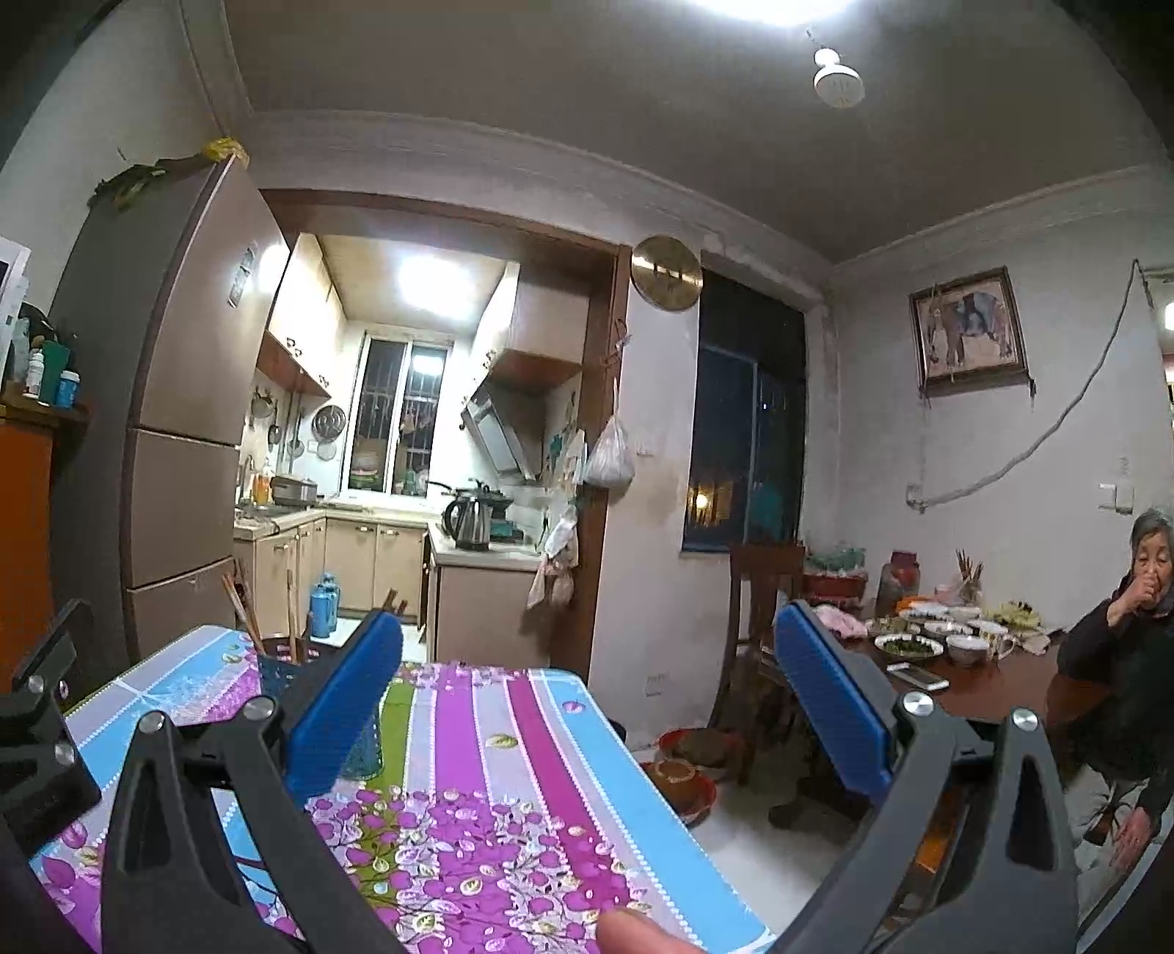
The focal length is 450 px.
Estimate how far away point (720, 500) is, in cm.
201.0
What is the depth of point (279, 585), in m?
1.778
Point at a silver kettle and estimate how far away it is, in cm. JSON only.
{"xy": [467, 518], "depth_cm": 193.3}
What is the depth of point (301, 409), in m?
3.059
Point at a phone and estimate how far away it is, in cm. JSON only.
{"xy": [902, 671], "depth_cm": 76.4}
